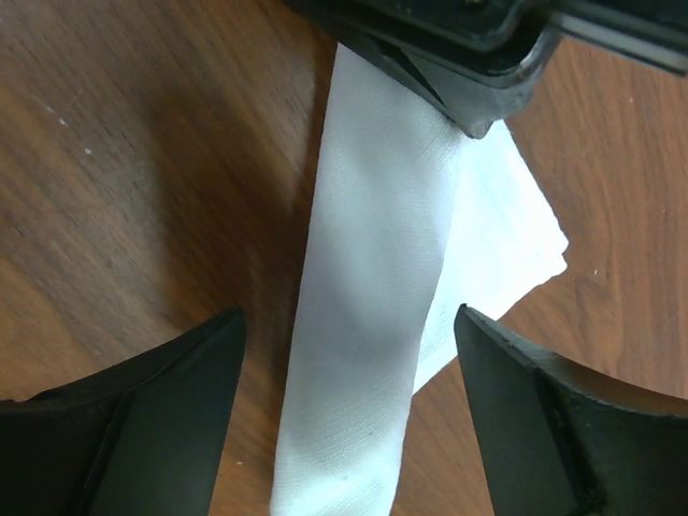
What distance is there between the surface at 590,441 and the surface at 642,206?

about 0.153m

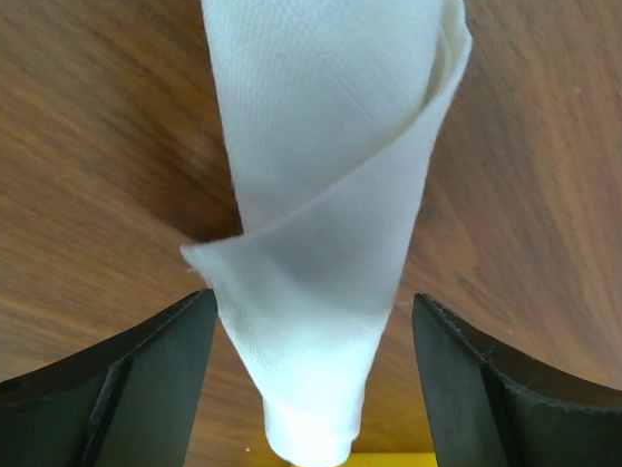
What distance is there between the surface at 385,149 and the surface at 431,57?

about 0.022m

